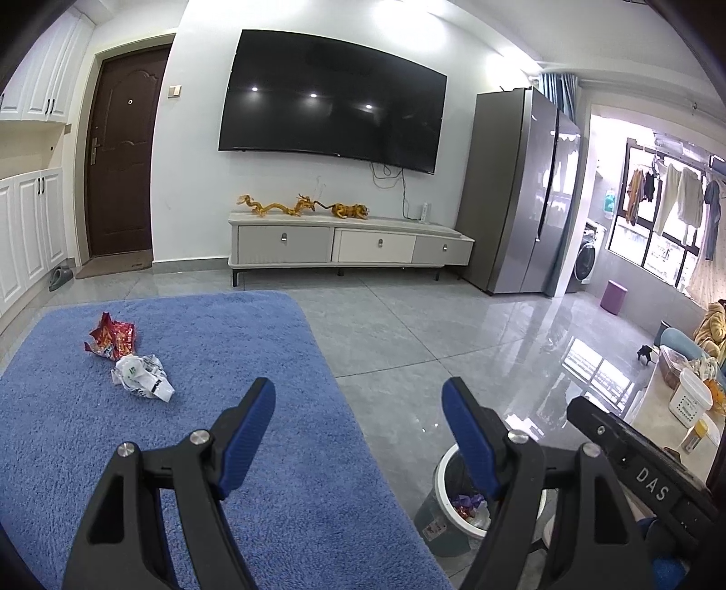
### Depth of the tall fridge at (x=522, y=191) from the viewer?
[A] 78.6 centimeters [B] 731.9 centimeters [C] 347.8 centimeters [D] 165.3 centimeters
[D] 165.3 centimeters

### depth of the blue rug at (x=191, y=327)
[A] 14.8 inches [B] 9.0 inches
[A] 14.8 inches

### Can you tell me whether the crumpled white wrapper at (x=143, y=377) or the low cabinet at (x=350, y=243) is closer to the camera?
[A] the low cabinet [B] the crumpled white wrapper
[B] the crumpled white wrapper

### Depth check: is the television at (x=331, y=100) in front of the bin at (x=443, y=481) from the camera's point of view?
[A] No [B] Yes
[A] No

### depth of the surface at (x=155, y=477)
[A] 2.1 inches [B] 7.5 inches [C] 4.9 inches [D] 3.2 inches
[A] 2.1 inches

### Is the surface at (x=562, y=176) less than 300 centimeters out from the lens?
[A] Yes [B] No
[A] Yes

